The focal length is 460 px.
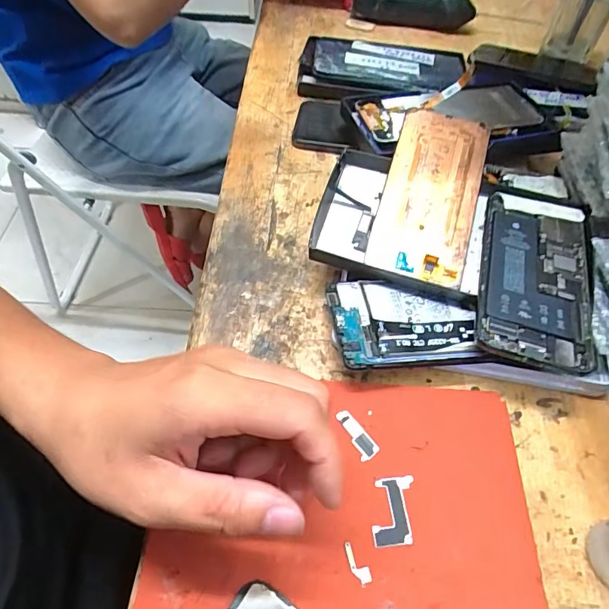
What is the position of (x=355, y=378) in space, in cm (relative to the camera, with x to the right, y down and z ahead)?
(3.4, 4.9, 30.6)

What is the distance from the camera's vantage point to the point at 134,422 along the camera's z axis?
0.634 feet

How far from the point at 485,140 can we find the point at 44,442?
1.161 feet

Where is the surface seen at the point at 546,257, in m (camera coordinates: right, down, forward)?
(0.166, -0.032, 0.318)

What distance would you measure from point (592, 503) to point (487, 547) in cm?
7.0

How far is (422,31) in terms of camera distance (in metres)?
0.53

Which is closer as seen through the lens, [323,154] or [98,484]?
[98,484]

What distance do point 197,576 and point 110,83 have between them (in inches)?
27.66

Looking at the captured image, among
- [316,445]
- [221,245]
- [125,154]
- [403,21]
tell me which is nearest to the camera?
[316,445]

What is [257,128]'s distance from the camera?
17.71 inches

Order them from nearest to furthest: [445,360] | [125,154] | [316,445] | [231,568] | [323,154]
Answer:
[316,445]
[231,568]
[445,360]
[323,154]
[125,154]

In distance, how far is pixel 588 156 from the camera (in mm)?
349

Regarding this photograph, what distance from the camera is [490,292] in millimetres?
298

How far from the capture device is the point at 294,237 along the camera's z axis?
0.37m

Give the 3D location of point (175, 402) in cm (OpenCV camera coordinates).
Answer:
(-5.2, 4.0, 18.9)

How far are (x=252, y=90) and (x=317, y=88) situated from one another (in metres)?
0.07

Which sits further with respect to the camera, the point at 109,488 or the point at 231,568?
the point at 231,568

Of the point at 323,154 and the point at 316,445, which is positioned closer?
the point at 316,445

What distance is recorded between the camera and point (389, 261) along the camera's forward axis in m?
0.33

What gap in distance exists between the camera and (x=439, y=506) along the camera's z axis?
25.9 cm

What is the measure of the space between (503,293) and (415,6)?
37.0 cm

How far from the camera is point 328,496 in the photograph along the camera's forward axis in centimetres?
20.0

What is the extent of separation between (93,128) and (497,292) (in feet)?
2.25
